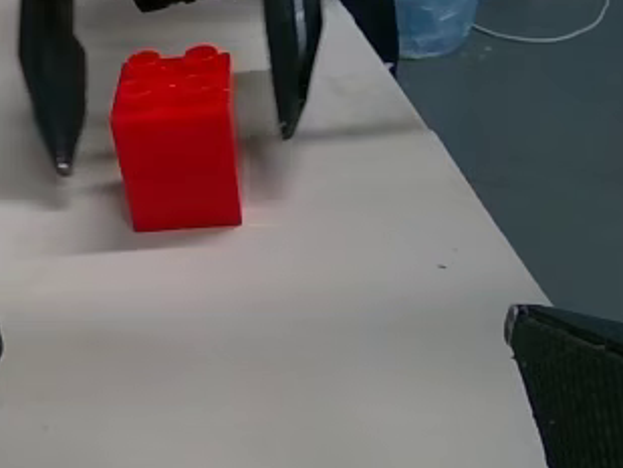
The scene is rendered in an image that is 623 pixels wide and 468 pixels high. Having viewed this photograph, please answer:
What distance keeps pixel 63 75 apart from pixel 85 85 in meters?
0.016

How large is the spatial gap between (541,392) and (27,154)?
209mm

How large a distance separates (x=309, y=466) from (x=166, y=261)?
79mm

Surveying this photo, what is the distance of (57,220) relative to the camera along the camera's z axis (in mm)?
233

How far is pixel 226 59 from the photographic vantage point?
0.738ft

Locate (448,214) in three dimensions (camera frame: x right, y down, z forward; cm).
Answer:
(3.7, -0.5, 23.2)

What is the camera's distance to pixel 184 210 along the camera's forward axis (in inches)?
8.87

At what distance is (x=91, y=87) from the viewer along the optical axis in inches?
11.44

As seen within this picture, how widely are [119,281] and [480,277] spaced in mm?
94

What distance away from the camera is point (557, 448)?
3.67 inches

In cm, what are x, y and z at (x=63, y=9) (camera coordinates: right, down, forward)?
(-8.2, -7.5, 26.1)

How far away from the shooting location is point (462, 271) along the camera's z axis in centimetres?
21.2

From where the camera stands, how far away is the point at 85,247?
223 millimetres

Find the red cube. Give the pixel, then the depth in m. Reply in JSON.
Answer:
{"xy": [176, 148], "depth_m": 0.213}

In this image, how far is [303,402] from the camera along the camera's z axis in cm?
17.7
